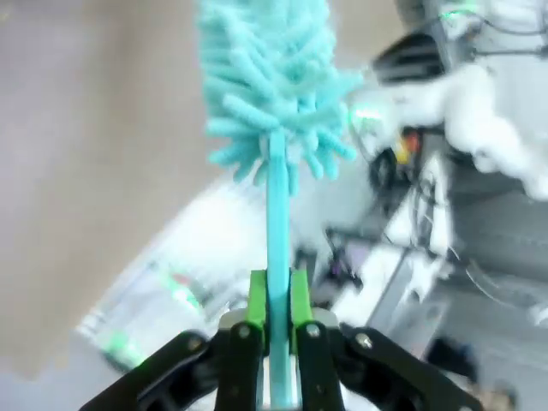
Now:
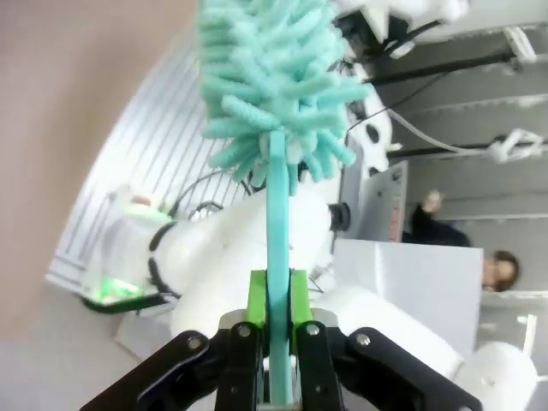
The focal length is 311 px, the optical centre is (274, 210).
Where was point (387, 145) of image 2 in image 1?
[436, 271]
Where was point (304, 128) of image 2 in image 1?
moved
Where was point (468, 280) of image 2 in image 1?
out of view
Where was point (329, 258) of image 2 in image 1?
hidden
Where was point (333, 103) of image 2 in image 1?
moved
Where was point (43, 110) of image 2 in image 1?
[100, 188]
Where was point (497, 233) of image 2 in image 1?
[506, 376]
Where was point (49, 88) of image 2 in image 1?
[113, 164]
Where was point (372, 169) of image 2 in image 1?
[413, 294]
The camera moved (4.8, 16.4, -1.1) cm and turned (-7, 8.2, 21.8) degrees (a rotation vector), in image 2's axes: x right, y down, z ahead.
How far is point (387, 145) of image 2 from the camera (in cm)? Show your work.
Same point in image 1: (436, 271)
Lens distortion: too large to triangulate
Depth ≈ 143.5 cm
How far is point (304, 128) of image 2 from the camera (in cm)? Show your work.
Same point in image 1: it moved, so can't triangulate
Depth ≈ 13.8 cm
